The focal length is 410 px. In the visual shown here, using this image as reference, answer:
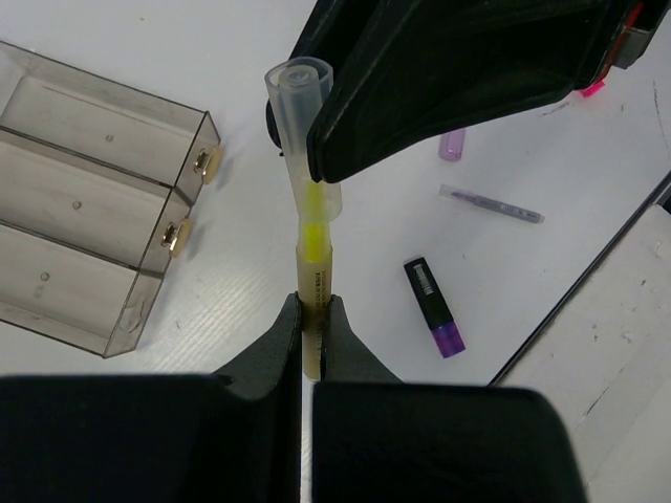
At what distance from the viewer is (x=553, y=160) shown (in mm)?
470

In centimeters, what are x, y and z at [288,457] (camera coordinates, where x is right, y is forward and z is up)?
(-0.8, 7.0, -3.5)

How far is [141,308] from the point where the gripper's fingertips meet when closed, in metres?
0.30

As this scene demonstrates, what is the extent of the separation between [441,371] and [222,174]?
31.1 cm

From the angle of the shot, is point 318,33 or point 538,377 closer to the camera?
point 318,33

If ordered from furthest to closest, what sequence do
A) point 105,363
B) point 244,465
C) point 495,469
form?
point 105,363 > point 244,465 > point 495,469

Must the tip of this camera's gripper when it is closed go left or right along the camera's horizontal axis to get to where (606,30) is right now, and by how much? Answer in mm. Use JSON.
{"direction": "right", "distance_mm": 74}

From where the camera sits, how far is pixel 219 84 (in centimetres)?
45.1

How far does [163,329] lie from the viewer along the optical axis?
0.41 metres

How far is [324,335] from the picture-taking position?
104 mm

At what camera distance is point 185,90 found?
0.45m

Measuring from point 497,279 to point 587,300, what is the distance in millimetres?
104

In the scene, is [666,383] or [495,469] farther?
[666,383]

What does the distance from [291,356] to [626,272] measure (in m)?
0.50

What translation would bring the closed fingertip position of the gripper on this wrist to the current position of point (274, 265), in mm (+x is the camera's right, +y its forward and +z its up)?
(-56, 280, 6)

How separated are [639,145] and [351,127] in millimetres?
544

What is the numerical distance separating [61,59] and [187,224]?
244 mm

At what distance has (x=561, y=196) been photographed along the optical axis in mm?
465

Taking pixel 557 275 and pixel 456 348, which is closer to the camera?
pixel 456 348

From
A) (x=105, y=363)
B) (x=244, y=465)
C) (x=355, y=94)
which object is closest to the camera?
(x=244, y=465)

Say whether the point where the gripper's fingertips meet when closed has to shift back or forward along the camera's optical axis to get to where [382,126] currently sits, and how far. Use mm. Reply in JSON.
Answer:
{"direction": "back", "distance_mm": 57}

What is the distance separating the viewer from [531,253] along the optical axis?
0.45m

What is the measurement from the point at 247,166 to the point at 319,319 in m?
0.35

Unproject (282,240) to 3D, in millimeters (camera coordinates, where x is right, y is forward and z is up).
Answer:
(-54, 434, 14)

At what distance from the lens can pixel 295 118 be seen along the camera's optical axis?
0.09 metres

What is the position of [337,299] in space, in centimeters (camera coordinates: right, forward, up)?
(0.1, 14.1, -1.5)

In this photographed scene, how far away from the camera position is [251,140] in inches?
17.53
